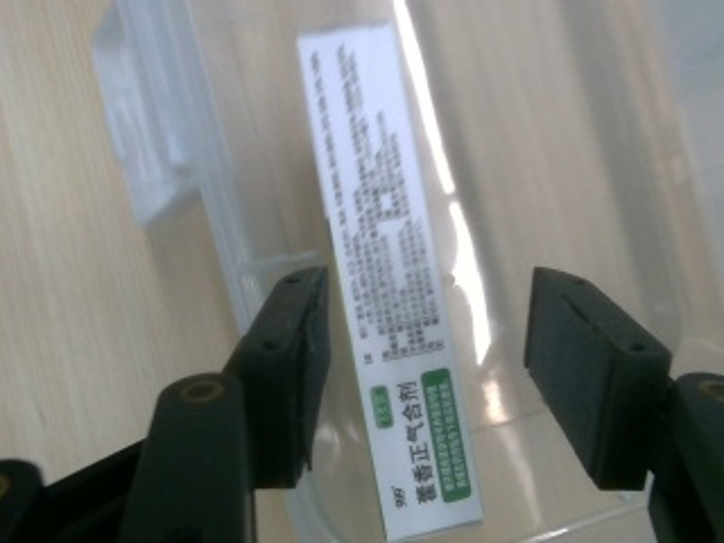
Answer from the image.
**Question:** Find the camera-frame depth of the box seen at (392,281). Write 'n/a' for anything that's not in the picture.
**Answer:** 131 millimetres

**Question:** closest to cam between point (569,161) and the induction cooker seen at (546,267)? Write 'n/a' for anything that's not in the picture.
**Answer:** n/a

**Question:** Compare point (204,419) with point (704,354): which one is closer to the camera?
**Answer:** point (204,419)

